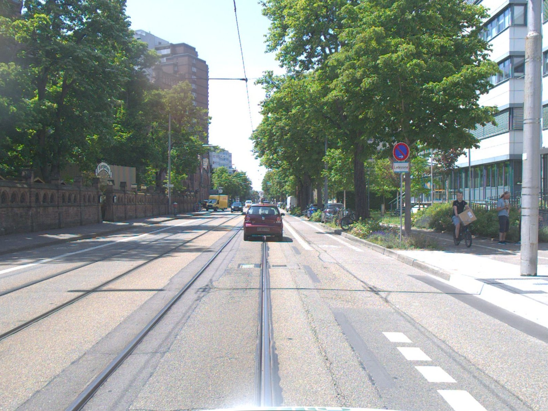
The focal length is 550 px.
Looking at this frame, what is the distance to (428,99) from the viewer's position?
1821 centimetres

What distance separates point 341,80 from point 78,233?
601 inches

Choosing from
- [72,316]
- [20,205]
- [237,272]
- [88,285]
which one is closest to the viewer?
[72,316]

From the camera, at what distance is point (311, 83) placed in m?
31.0

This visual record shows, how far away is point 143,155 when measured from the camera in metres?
56.9

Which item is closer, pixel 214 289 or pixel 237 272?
pixel 214 289

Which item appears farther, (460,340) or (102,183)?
(102,183)

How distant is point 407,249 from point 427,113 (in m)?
4.62

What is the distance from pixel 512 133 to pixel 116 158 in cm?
3676

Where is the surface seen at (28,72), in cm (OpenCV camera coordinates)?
(-1222, -630, 2755)

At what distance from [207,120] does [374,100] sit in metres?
53.8

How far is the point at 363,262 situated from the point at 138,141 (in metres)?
43.6

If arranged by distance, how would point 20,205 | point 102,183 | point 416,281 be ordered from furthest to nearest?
point 102,183 > point 20,205 > point 416,281

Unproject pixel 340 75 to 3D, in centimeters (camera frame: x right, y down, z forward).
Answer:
(238, -440, 1959)

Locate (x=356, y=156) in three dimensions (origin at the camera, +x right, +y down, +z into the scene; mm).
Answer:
(4199, -2384, 28211)

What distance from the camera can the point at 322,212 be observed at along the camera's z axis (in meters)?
45.4

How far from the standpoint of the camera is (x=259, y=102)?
2993 cm

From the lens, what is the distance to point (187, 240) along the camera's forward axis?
22375mm

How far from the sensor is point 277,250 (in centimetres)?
1793

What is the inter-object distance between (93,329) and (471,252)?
12.6 m

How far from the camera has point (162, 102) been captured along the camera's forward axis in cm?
5951

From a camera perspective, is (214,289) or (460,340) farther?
(214,289)

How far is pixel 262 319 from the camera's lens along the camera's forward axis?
7.21 meters
